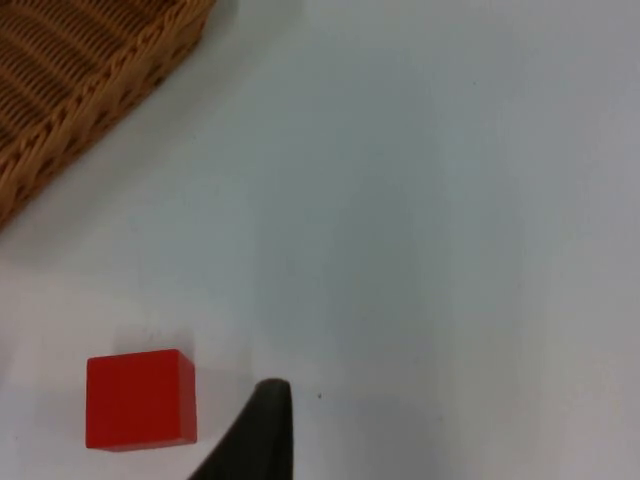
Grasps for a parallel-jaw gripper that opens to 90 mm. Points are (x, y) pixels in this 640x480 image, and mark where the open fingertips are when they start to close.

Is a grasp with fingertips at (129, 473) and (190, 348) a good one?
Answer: Yes

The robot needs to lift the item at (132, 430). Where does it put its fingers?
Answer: [[84, 413], [211, 397]]

